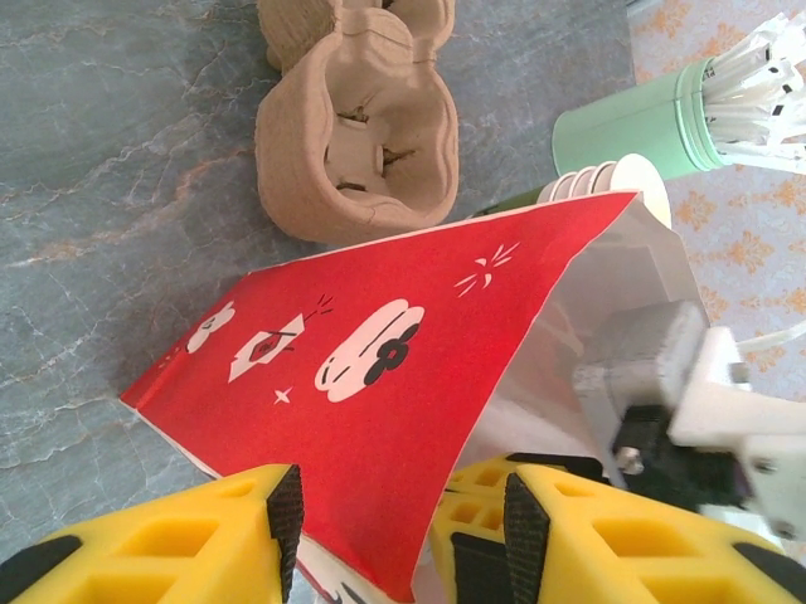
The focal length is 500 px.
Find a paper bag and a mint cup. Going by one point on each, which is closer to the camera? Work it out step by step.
Paper bag: pixel (354, 364), depth ≈ 13.3 cm
Mint cup: pixel (652, 120), depth ≈ 47.4 cm
Comparison: 13.3 < 47.4
Closer to the camera: paper bag
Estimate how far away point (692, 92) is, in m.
0.45
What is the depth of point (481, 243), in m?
0.14
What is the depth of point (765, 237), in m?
0.67
